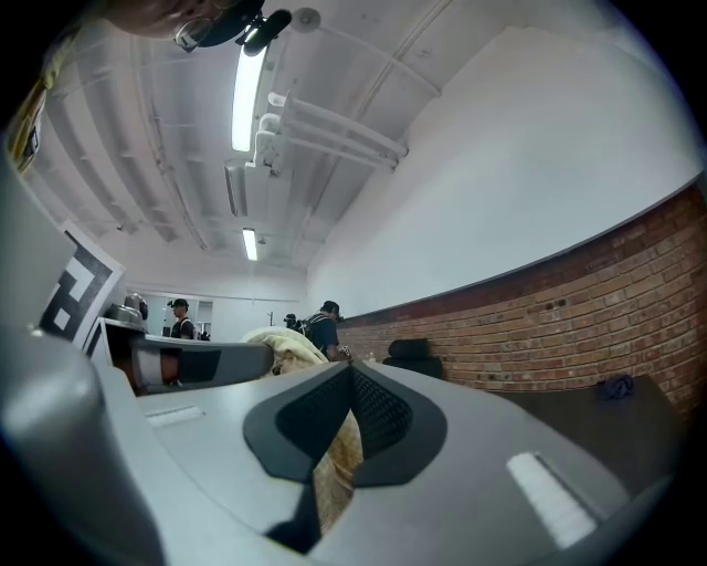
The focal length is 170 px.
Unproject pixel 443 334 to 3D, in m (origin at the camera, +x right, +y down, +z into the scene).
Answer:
(0.680, 0.408, 1.135)

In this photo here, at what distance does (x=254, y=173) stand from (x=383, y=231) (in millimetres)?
1503

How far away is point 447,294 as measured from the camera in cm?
113.5

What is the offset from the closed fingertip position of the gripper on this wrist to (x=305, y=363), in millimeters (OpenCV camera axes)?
(-35, 19, 27)

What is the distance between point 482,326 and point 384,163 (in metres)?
1.703

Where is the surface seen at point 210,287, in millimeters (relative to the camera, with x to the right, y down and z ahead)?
(-3762, 202, 3603)

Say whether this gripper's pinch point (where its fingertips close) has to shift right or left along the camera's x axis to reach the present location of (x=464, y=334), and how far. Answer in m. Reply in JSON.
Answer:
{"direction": "right", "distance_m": 0.767}

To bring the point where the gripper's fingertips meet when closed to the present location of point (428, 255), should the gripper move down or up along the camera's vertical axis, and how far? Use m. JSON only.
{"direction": "up", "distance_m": 0.238}

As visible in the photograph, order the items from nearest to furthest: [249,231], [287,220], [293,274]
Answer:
[249,231]
[287,220]
[293,274]

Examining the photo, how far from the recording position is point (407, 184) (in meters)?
1.403

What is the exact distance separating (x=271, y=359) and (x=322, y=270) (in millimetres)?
3452

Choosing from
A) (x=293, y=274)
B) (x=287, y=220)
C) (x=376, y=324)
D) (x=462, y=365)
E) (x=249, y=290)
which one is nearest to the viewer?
(x=462, y=365)

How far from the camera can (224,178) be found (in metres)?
1.979

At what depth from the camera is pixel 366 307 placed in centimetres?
190.7

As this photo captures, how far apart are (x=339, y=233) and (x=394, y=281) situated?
1.635 meters

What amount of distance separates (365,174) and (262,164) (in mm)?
1266

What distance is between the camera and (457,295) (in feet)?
3.489

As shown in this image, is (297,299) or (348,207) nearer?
(348,207)

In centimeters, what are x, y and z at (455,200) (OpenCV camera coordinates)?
(70.2, -54.7, 97.5)

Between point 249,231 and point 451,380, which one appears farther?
point 249,231

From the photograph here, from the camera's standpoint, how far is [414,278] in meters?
1.301

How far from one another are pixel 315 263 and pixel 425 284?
3.251 meters

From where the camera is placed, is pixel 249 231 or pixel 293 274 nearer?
pixel 249 231

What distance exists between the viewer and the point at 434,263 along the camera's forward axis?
1.134 metres

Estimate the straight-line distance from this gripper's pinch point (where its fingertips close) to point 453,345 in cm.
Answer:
125.8

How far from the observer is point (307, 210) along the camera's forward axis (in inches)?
105.35

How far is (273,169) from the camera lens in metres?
1.501
